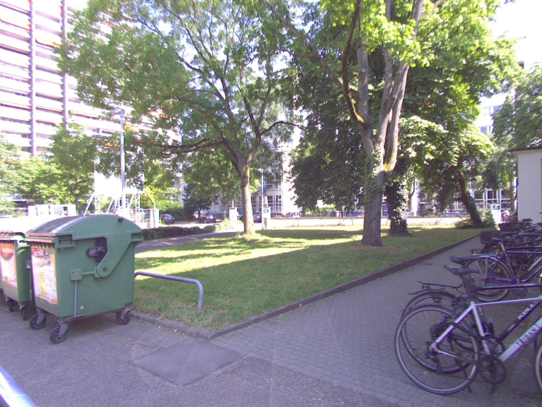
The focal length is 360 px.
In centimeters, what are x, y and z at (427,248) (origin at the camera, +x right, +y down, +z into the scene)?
(531, 147, 1190)

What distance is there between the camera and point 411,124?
553 inches

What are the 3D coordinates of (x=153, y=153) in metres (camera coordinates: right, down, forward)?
(-4.99, -2.06, 15.41)

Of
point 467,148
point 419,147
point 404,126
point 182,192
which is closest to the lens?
point 404,126

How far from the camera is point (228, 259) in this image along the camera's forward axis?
9881mm

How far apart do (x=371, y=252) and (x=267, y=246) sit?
14.7ft

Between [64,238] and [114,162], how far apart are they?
460 inches

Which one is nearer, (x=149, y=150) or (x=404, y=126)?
(x=404, y=126)

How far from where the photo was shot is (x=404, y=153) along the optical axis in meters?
14.4

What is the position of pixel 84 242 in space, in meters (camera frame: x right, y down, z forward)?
(-2.19, 0.45, 4.31)

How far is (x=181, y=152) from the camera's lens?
18.1 metres

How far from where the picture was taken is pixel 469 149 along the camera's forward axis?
18.9 meters

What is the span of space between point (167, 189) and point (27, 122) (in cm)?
7029

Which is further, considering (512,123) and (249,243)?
(512,123)

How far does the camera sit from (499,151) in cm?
2092

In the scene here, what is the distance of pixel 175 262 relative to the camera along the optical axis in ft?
32.1

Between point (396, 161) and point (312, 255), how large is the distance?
4481 millimetres

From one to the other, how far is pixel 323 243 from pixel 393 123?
5.16m

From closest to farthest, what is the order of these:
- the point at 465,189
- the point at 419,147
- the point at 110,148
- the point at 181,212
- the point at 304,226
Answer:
the point at 110,148
the point at 419,147
the point at 465,189
the point at 304,226
the point at 181,212

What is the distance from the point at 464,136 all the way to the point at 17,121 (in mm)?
84152

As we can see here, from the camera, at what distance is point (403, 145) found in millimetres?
14218

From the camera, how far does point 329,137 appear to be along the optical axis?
21.1 m

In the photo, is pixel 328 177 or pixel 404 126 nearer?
pixel 404 126
